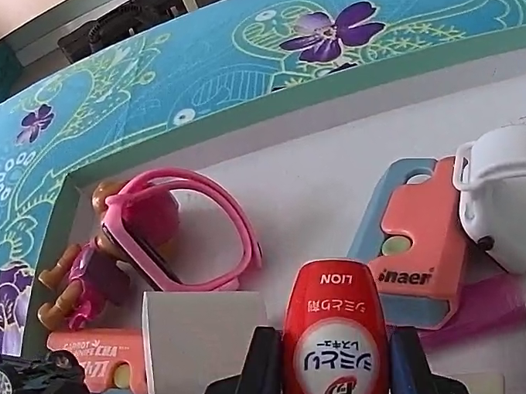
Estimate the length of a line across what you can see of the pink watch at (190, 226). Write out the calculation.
Physical span: about 4.8 cm
Endpoints: (138, 271), (228, 194)
Span in pixels = sqrt((228 - 138)^2 + (271 - 194)^2) = 118 px
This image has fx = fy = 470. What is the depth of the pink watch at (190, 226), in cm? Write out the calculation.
Depth = focal length * physical span / span in pixels = 470 * 4.8 / 118 = 19.1 cm
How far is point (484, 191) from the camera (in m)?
0.15
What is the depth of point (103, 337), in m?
0.17
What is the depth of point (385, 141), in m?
0.23
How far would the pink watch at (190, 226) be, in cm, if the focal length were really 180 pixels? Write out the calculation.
Depth = focal length * physical span / span in pixels = 180 * 4.8 / 118 = 7.3 cm
